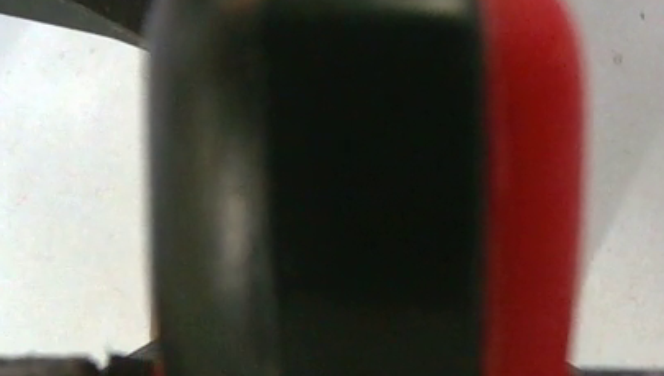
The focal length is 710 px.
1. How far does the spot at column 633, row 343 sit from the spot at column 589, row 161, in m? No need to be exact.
0.08 m
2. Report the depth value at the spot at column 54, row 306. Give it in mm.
324 mm
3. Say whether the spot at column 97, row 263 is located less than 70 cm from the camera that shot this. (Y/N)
Y
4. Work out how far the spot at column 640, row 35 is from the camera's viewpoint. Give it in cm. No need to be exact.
34 cm
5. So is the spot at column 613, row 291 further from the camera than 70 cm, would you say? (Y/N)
N
